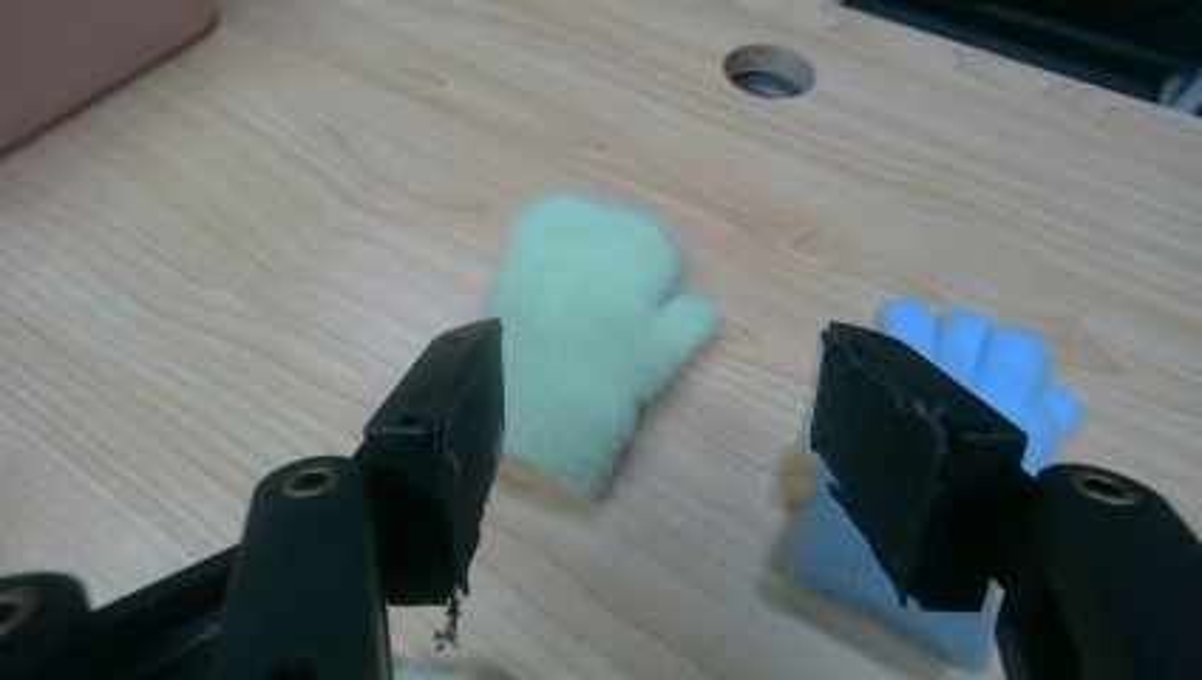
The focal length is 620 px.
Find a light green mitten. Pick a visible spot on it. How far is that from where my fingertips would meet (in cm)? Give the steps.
Where the fingertips would meet: at (648, 375), depth ≈ 11.2 cm
Light green mitten: at (608, 330), depth ≈ 21.5 cm
Ahead = object depth - fingertip depth = 21.5 - 11.2 = 10.3 cm
Right of the fingertips ≈ -0.6 cm
Down from the fingertips ≈ -1.0 cm
Total distance = sqrt(ahead^2 + right^2 + down^2) = sqrt(10.3^2 + (-0.6)^2 + (-1.0)^2) = 10.4 cm
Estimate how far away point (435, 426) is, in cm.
7.0
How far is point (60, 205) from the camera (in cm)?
26.9
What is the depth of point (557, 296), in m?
0.223
